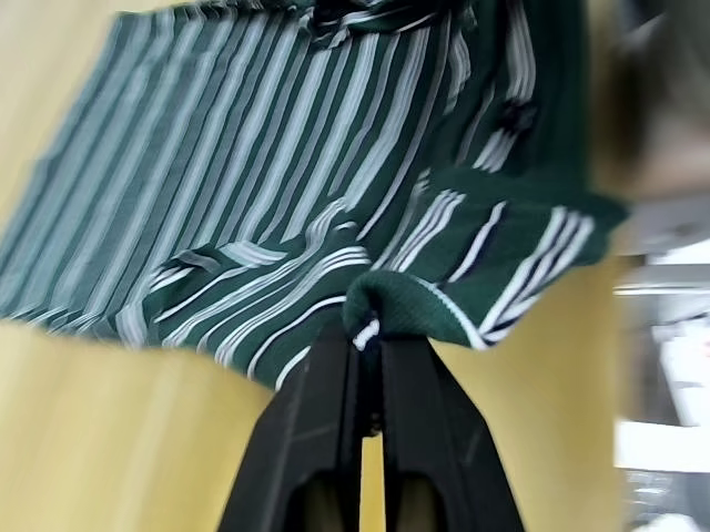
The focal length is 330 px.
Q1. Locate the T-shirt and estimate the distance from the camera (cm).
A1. x=334, y=188, 21.8 cm

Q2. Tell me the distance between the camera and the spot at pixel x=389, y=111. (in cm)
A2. around 22.8 cm

